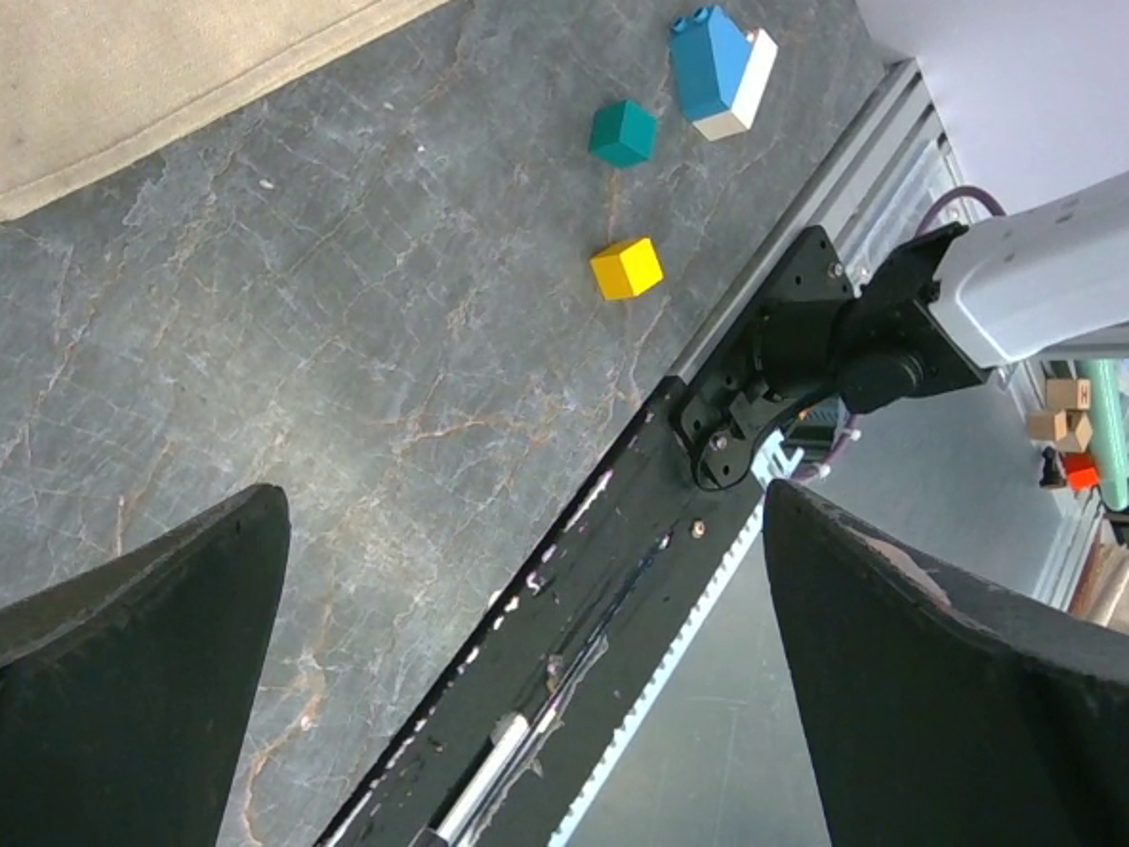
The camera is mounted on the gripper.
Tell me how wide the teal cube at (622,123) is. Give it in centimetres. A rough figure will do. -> 3 cm.
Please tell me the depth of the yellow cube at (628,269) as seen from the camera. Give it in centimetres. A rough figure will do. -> 45 cm.
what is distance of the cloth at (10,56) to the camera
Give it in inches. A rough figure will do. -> 12 in.
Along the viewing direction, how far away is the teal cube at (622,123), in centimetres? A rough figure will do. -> 44 cm.
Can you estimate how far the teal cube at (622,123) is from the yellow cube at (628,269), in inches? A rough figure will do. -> 3 in.
